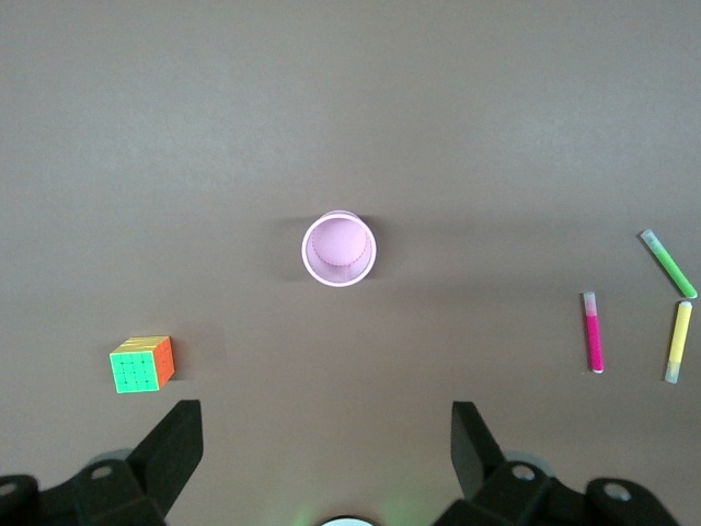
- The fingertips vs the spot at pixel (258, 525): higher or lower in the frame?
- Higher.
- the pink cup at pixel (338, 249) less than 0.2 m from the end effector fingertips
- Nope.
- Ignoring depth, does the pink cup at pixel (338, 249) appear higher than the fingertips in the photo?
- Yep.
